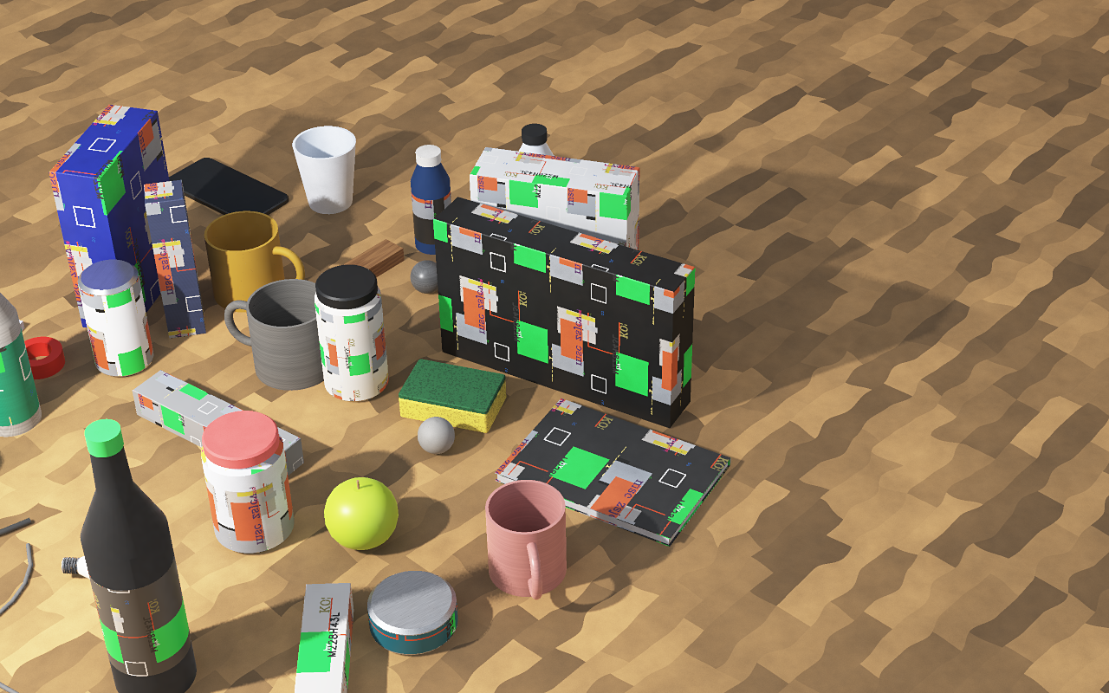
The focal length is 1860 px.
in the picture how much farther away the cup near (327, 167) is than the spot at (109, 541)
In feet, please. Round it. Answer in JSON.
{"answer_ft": 2}
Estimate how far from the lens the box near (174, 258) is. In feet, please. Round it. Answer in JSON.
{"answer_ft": 7}
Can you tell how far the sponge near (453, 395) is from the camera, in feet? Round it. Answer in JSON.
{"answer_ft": 7}
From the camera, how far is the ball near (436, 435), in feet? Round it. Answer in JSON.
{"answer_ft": 6}
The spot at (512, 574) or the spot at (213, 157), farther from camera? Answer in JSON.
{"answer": "spot at (213, 157)"}
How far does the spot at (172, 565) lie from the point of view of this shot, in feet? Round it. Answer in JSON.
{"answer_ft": 5}
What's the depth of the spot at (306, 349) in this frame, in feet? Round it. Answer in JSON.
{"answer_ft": 7}
